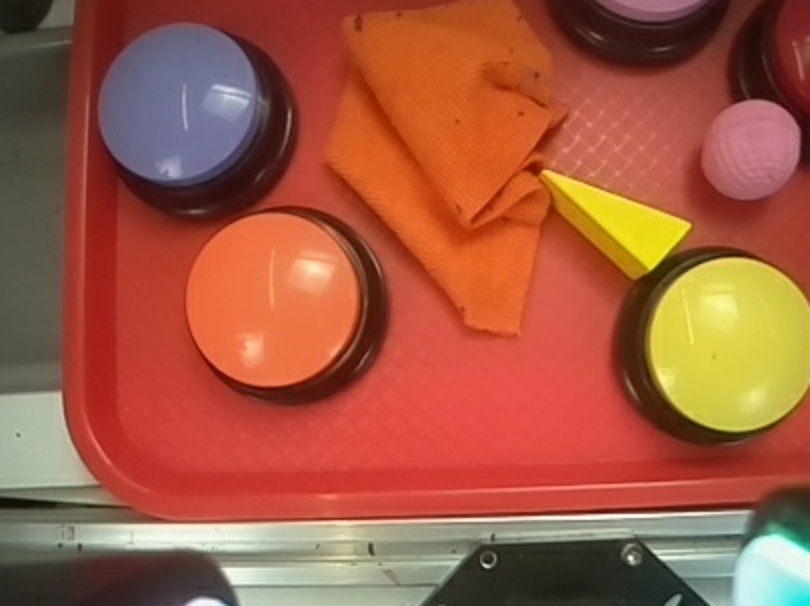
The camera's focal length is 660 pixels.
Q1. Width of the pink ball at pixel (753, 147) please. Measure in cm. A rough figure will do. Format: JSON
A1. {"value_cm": 4}

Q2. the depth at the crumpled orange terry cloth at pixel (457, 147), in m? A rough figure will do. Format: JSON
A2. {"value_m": 0.28}

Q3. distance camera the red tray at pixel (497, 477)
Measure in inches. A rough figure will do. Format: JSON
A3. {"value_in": 12}

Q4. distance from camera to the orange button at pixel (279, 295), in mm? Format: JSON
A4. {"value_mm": 268}

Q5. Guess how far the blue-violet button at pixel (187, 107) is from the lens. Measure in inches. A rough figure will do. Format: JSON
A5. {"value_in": 11}

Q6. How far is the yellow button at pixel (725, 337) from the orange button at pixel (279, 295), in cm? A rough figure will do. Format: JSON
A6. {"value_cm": 18}

